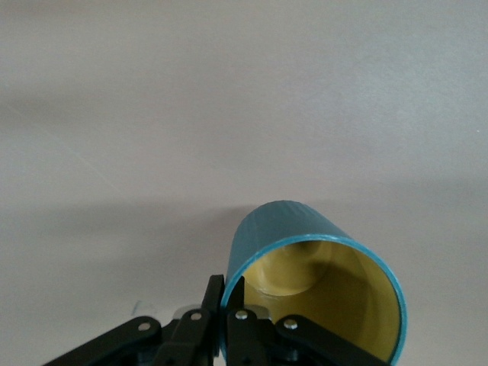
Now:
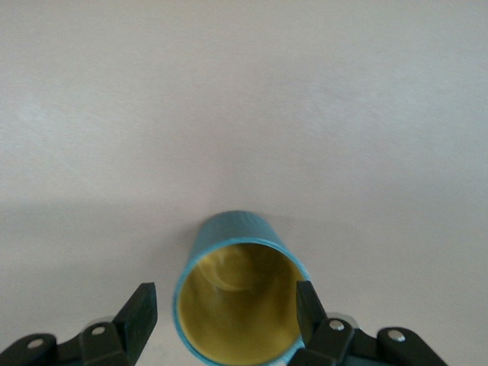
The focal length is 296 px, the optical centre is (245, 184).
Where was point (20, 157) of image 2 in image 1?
[35, 144]
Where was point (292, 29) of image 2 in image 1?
[257, 20]
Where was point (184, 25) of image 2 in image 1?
[162, 25]
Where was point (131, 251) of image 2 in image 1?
[125, 223]
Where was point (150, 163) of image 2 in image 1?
[138, 147]
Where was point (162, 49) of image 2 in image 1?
[144, 47]
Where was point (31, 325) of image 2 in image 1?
[49, 284]
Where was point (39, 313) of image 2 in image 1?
[54, 274]
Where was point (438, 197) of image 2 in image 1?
[408, 173]
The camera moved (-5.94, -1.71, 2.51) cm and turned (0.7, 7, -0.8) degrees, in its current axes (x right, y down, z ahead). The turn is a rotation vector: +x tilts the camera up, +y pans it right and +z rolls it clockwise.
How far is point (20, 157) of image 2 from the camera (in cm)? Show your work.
Match in image 1: (35, 144)
Lens distortion: small
Without the rotation = (35, 144) rotated by (-0.7, -7, 0.8) degrees = (-24, 140)
Parallax in x = -24 − 20 = -44 px
Pixels from centre = -24 − 245 = -269 px
Depth = (focal length × move right − pixels from centre × move ahead) / parallax = (296 × (-5.94) − (-269) × 2.51) / (-44) = (-1758.24 − (-675.19)) / (-44) = -1083.05 / (-44) = 24.6 cm
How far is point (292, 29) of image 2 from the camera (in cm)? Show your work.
Match in image 1: (257, 20)
Lens distortion: small
Without the rotation = (257, 20) rotated by (-0.7, -7, 0.8) degrees = (223, 24)
Parallax in x = 223 − 292 = -69 px
Pixels from centre = 223 − 245 = -22 px
Depth = (focal length × move right − pixels from centre × move ahead) / parallax = (296 × (-5.94) − (-22) × 2.51) / (-69) = (-1758.24 − (-55.22)) / (-69) = -1703.02 / (-69) = 24.7 cm
